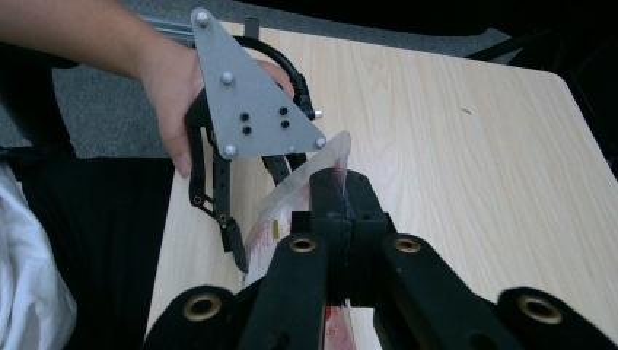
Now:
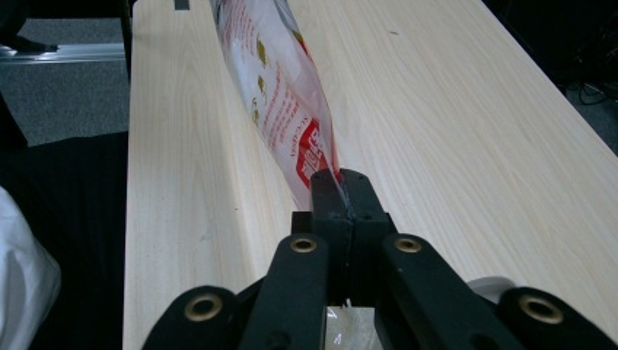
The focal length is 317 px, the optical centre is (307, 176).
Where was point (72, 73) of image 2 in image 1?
hidden
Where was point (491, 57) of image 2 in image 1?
[567, 160]
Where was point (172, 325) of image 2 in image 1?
on the gripper
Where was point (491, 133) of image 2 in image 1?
[551, 257]
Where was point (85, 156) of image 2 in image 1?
[122, 184]
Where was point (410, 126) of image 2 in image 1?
[465, 232]
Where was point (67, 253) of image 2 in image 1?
[86, 289]
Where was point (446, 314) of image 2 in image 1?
on the gripper
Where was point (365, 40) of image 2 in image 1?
[434, 114]
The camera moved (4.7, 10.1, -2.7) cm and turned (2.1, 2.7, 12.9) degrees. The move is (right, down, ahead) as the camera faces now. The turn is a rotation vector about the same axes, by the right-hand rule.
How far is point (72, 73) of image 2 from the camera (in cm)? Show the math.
Same point in image 1: hidden, so can't triangulate
Estimated depth ≈ 117.6 cm
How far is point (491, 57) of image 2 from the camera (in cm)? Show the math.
Same point in image 1: (567, 160)
Lens distortion: small
Corrected for the turn = (567, 160) rotated by (-2.1, -2.7, -12.9) degrees = (534, 118)
Shift in y = 118 - 57 = 61 px
Pixels from centre = 118 - 176 = -58 px
Depth = (focal length · move down - pixels from centre · move ahead) / shift = (317 · 10.1 - (-58) · (-2.7)) / 61 = (3201.7 - 156.6) / 61 = 3045.1 / 61 = 49.9 cm
